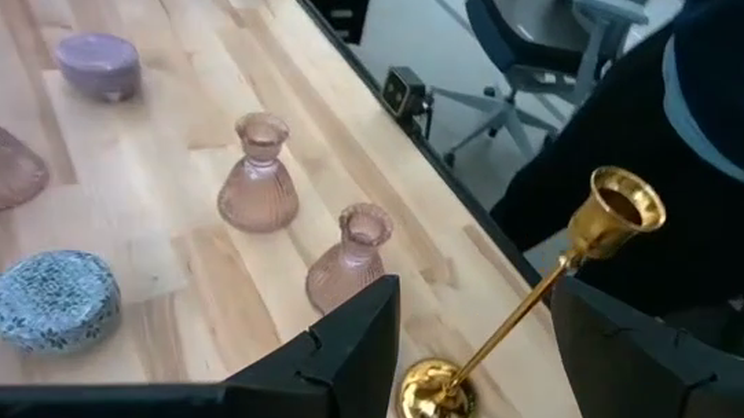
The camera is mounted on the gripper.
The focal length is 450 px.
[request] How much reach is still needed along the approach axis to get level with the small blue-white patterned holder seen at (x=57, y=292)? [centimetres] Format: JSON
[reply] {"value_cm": 12.5}
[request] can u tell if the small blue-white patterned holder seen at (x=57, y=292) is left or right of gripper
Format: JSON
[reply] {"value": "left"}
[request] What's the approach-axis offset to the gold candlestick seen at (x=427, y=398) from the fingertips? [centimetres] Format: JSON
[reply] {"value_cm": 16.9}
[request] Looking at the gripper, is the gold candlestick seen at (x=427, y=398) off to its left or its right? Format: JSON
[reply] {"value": "left"}
